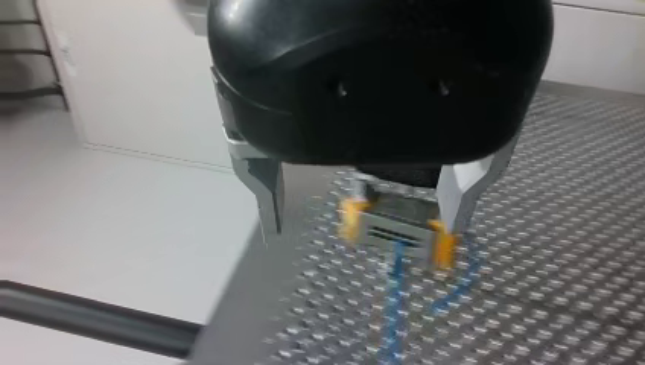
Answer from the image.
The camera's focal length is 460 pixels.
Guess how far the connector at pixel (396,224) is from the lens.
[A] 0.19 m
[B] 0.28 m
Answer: [B]
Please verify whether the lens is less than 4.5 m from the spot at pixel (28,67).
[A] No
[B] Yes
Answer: [B]
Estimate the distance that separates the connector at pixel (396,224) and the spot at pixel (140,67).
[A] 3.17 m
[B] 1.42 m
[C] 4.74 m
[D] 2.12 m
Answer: [B]
